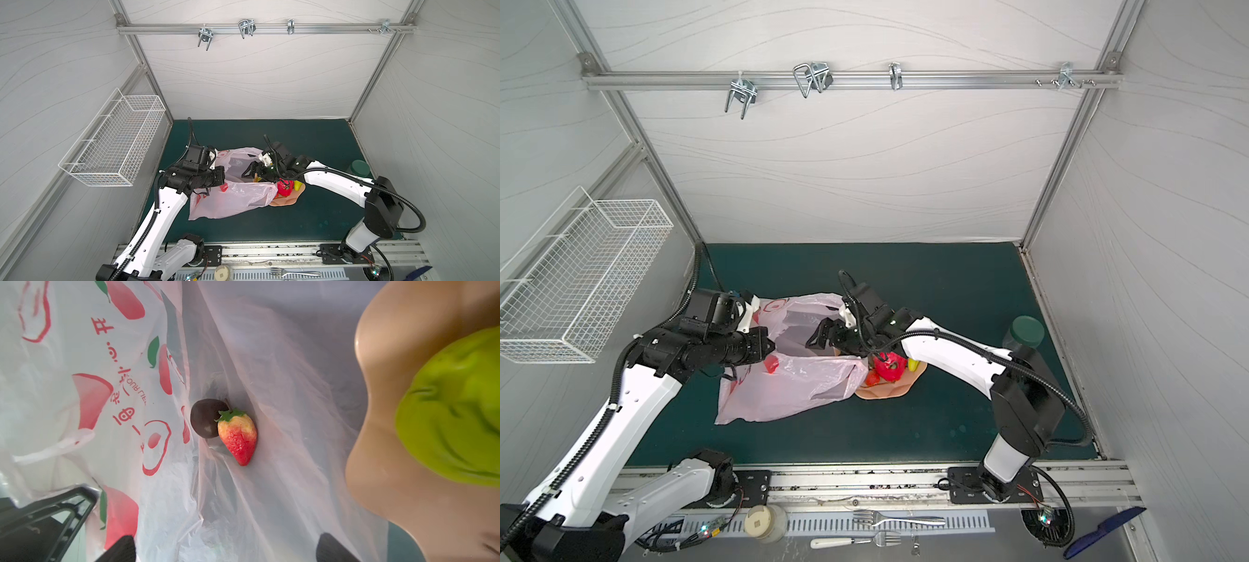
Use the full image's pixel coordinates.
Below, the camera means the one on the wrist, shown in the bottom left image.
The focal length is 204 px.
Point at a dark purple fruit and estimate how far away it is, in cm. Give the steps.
Position in the image: (204, 418)
Endpoints: (199, 435), (213, 399)
Size in pixels = √((213 − 199)² + (435 − 399)²) = 39 px
Physical size ≈ 5.6 cm
Depth = focal length × physical size / size in pixels = 204 × 5.6 / 39 = 29.3 cm
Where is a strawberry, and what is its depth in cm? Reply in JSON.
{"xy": [238, 436], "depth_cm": 26.9}
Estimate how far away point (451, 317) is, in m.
0.103
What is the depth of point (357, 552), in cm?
20.4
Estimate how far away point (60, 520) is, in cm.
14.2
